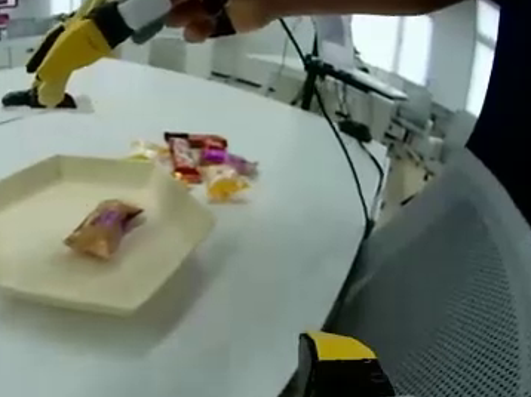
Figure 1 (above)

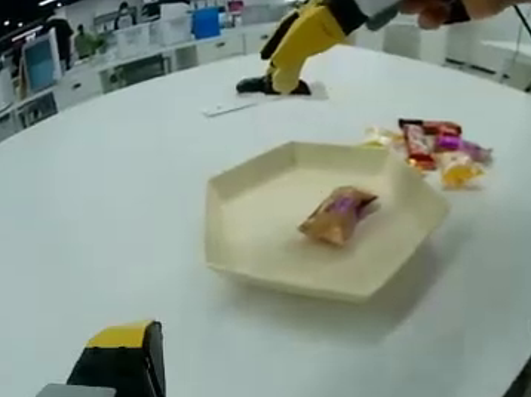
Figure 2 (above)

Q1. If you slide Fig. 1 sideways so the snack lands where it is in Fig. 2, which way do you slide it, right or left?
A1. right

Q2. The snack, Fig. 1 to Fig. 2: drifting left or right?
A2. right

